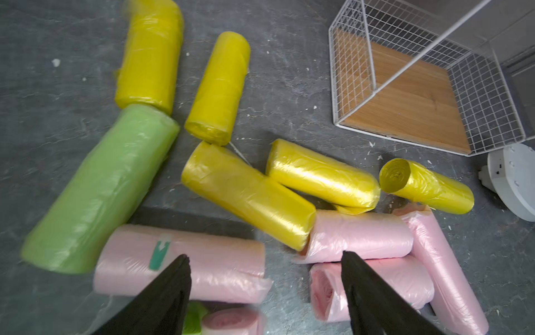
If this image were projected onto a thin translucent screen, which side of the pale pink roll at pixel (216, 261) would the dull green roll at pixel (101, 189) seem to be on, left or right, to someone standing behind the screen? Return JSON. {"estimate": "right"}
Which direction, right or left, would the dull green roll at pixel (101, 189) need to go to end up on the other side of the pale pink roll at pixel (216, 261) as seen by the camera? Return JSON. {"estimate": "right"}
